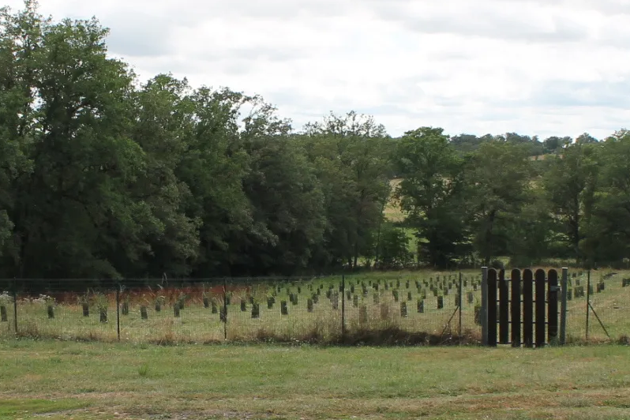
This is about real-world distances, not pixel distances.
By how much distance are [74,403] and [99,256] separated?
153 ft

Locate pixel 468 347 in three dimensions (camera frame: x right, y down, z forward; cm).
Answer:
(323, 292, 2174)

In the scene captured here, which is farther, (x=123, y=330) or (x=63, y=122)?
(x=63, y=122)

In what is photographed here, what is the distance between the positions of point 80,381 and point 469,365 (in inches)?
268

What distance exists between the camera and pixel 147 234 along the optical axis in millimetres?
62765

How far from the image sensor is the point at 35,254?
56.8 meters

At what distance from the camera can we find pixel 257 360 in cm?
1906

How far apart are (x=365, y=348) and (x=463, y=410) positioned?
8.87m

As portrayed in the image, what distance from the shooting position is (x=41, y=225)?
56.4 meters

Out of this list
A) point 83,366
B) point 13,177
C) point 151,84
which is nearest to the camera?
point 83,366

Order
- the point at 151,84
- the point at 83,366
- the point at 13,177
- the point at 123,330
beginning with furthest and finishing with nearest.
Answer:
the point at 151,84 → the point at 13,177 → the point at 123,330 → the point at 83,366

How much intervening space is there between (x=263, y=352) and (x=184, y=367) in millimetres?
2889

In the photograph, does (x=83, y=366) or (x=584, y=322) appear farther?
(x=584, y=322)

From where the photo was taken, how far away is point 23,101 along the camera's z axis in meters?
52.7

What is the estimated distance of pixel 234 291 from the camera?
136ft

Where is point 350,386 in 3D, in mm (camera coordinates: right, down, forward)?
(522, 2634, 15220)

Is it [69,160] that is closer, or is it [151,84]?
[69,160]

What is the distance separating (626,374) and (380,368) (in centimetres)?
399

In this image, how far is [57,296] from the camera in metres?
33.0

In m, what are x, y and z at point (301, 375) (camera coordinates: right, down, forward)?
(-0.24, 2.72, 16.71)

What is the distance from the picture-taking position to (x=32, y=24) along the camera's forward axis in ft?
179

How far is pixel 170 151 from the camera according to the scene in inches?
2609

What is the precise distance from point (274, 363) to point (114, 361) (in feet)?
10.4
